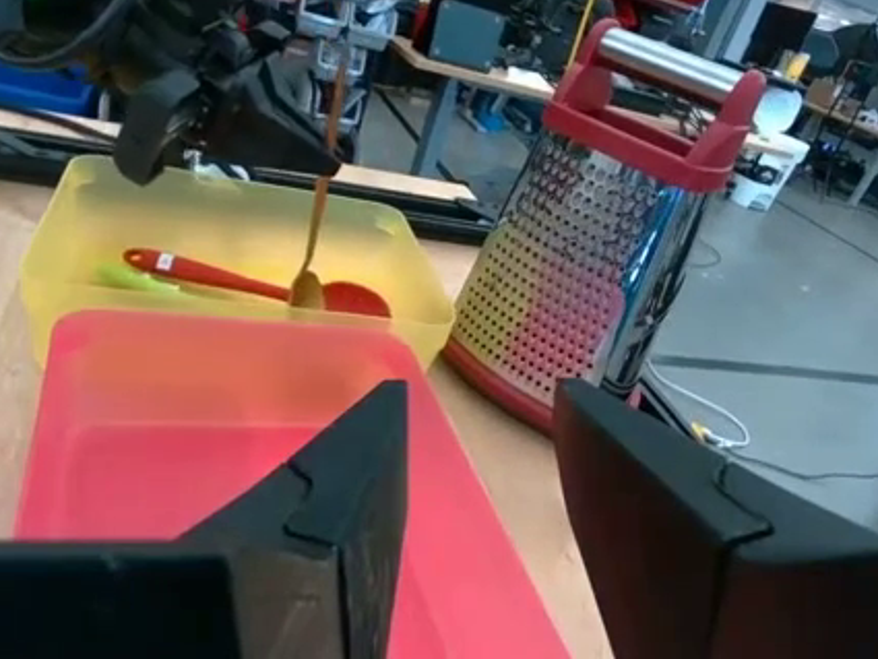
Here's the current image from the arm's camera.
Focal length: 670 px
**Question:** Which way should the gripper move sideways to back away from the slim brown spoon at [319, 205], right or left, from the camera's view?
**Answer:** right

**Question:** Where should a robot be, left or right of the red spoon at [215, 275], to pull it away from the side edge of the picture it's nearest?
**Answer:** right

